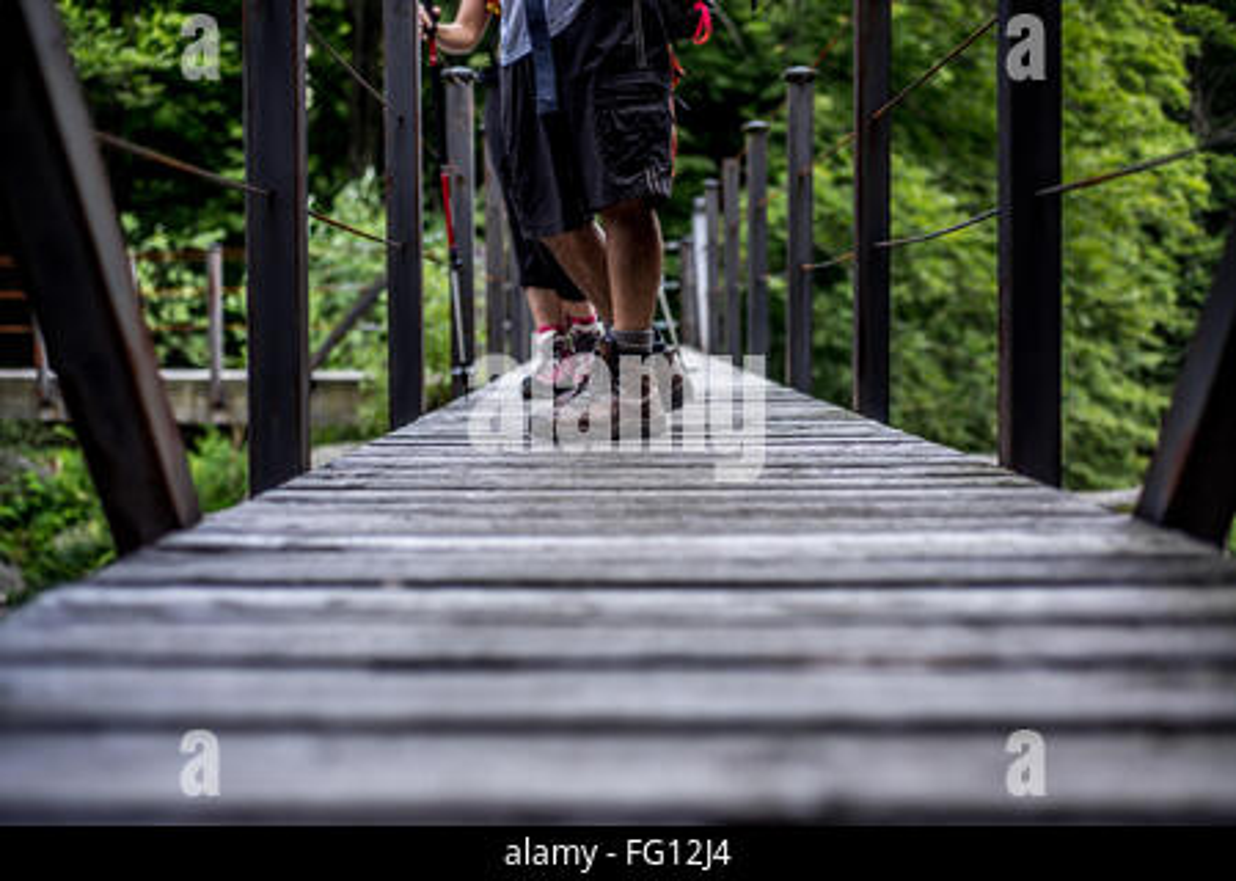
**what is distance of the dark shorts at (521, 243) to the camera
(A) 44.9 feet (B) 26.4 feet (C) 9.2 feet (D) 15.6 feet**
(D) 15.6 feet

**Which of pixel (42, 26) or the hiking boot at (615, 400) is the shorter distance from the camera?
(A) the hiking boot at (615, 400) (B) pixel (42, 26)**
(B) pixel (42, 26)

**How far is pixel (540, 714) from me, looking through this camera?
(A) 3.5 feet (B) 1.7 feet (C) 14.8 feet (D) 7.2 feet**
(D) 7.2 feet

**Report the point-to-point distance between the dark shorts at (521, 243) and the hiking boot at (615, 400).
(A) 6.6 feet (B) 3.8 feet (C) 20.2 feet (D) 11.6 feet**
(B) 3.8 feet

**Could you estimate how far pixel (874, 331) is from the camera?
(A) 6.6 feet (B) 13.4 feet**
(B) 13.4 feet

